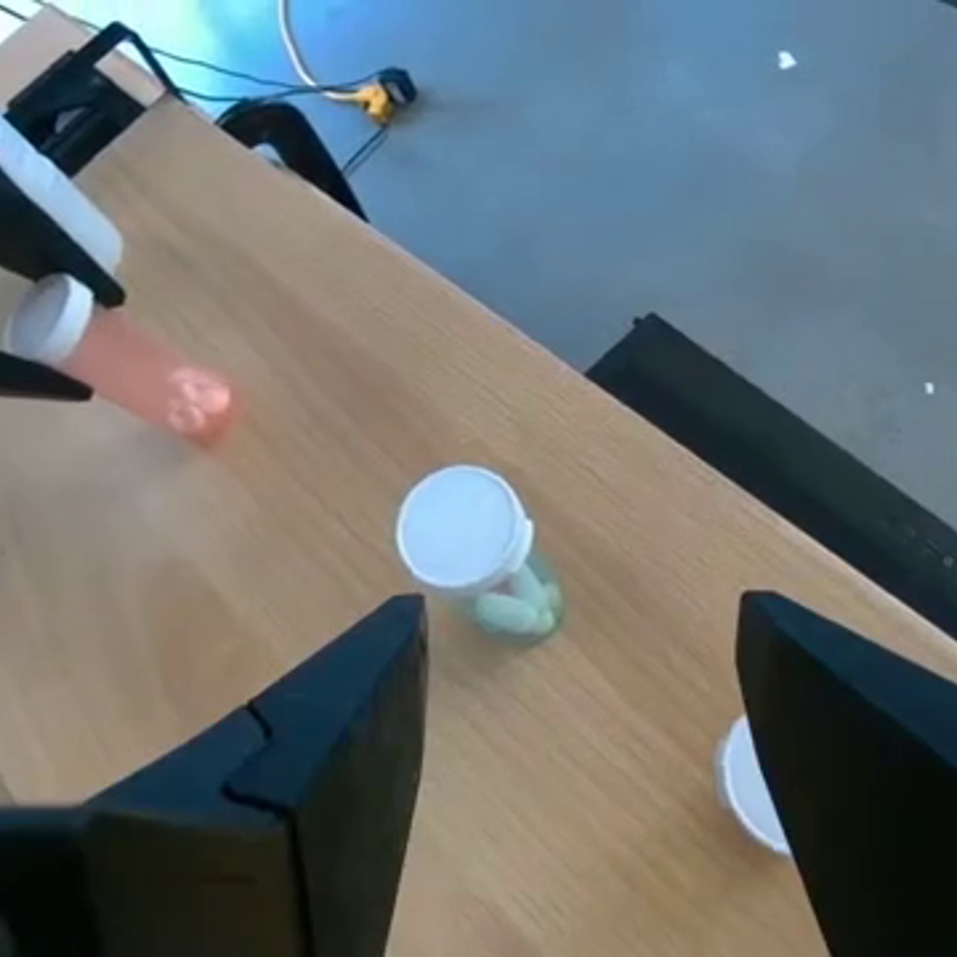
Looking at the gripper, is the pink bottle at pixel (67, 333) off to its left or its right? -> left
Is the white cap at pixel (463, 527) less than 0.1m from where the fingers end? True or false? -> true
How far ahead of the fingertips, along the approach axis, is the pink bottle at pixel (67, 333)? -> around 16cm
